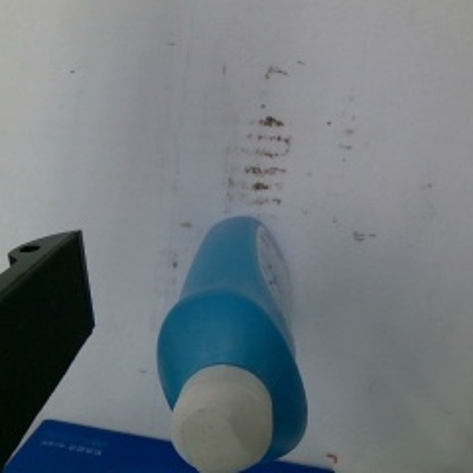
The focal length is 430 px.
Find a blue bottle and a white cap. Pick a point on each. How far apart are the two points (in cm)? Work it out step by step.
Blue bottle: at (229, 375), depth ≈ 13.9 cm
White cap: at (223, 405), depth ≈ 12.7 cm
Difference in the image plane ≈ 0.5 cm
Depth difference = 13.9 - 12.7 = 1.2 cm
Total distance = sqrt(difference in the image plane^2 + depth difference^2) = sqrt(0.5^2 + 1.2^2) = 1.3 cm
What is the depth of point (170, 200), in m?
0.310
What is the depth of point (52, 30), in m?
0.288
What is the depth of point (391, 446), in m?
0.348
